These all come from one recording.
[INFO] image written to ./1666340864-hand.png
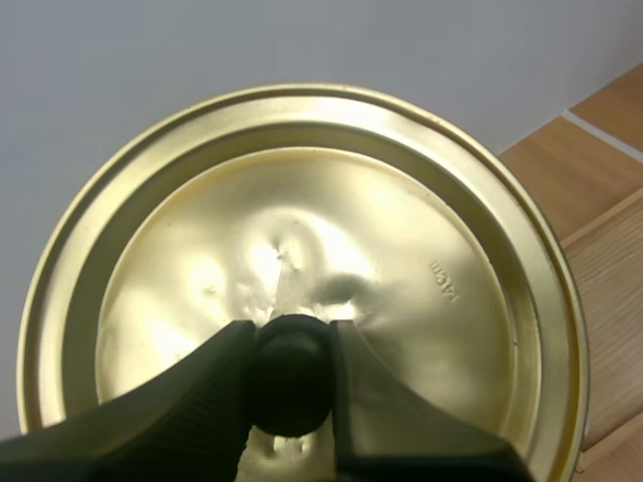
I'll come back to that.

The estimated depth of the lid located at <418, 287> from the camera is 141mm.
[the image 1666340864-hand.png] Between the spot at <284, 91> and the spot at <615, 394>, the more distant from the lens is the spot at <615, 394>.
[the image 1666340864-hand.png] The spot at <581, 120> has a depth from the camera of 529mm.
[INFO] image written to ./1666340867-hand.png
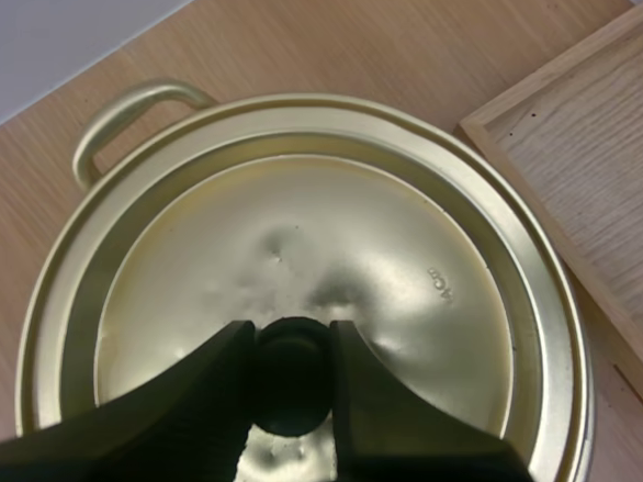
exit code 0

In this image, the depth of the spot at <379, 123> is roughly 135mm.
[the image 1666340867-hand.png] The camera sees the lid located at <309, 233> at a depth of 143mm.
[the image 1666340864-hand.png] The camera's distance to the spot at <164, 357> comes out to 145mm.
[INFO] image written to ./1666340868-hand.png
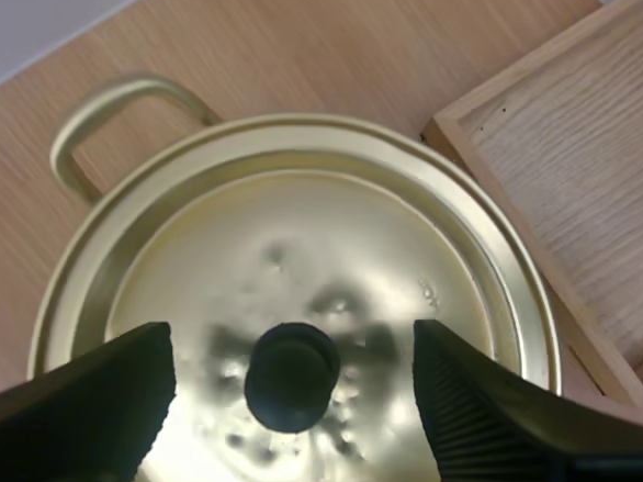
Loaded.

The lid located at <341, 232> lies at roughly 147mm from the camera.
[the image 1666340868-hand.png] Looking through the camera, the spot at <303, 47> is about 226mm away.
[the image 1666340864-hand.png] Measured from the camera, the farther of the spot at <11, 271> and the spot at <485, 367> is the spot at <11, 271>.
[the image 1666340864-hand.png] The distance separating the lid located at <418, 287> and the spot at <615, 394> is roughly 325mm.
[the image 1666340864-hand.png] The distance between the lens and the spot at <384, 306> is 141mm.
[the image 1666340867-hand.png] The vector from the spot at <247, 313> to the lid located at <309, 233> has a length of 34mm.
